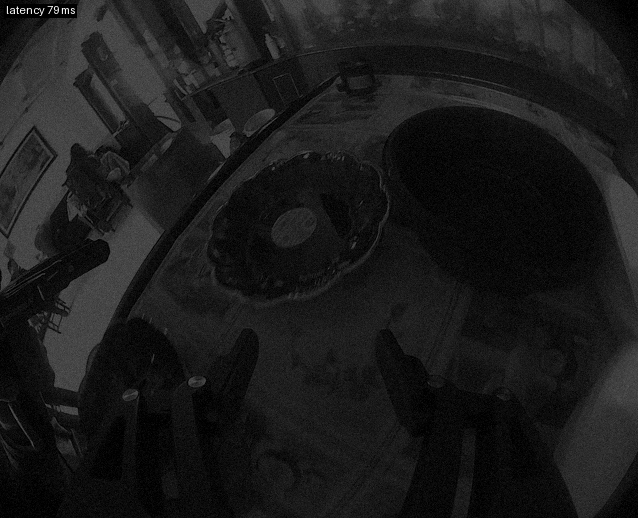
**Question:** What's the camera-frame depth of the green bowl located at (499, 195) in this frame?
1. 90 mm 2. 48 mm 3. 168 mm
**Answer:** 3. 168 mm

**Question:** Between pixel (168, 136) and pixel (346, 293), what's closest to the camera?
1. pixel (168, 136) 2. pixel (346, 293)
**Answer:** 2. pixel (346, 293)

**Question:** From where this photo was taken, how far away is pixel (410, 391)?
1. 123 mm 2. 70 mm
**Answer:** 2. 70 mm

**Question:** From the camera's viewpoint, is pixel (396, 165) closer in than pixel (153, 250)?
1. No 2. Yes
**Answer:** 2. Yes

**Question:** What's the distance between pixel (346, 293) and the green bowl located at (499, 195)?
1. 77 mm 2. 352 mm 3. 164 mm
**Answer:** 3. 164 mm

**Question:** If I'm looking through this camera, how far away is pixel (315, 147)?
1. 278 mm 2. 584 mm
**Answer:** 1. 278 mm

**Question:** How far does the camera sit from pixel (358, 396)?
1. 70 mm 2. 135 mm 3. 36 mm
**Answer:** 2. 135 mm

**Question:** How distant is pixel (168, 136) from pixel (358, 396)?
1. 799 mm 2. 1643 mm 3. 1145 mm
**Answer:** 1. 799 mm

